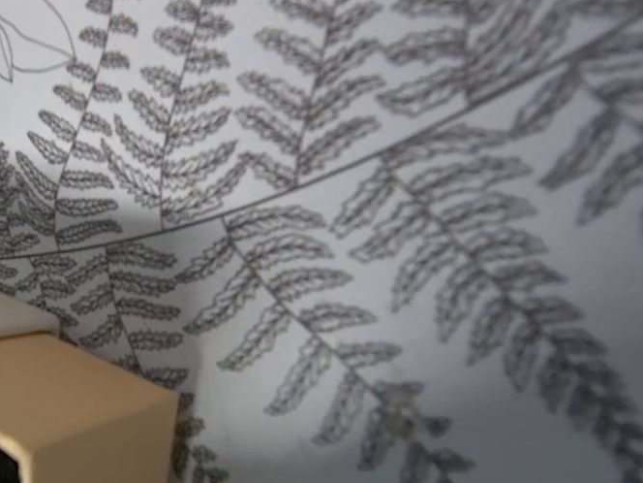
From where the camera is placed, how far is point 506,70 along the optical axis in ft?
0.278

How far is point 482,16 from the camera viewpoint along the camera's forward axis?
0.085m

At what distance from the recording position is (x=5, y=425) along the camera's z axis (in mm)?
75

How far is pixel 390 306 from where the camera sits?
91mm

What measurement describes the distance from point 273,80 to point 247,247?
2.2 centimetres

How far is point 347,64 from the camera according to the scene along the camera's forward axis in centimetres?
9.1

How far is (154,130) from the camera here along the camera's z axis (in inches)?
4.08

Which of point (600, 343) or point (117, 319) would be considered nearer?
point (600, 343)

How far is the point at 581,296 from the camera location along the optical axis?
0.083 metres

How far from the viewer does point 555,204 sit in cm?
8.4

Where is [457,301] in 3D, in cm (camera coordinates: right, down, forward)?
(1.5, 0.7, 8.8)

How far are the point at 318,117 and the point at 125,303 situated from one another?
0.043 metres

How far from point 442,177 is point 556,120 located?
12 millimetres

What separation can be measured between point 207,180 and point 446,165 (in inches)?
1.32

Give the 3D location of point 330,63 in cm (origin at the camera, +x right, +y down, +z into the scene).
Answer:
(0.0, -2.2, 9.2)

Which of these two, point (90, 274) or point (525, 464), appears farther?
point (90, 274)

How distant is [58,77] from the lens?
111mm

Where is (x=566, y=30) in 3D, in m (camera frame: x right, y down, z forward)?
(0.024, -0.021, 0.082)

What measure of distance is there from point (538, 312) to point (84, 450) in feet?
0.186
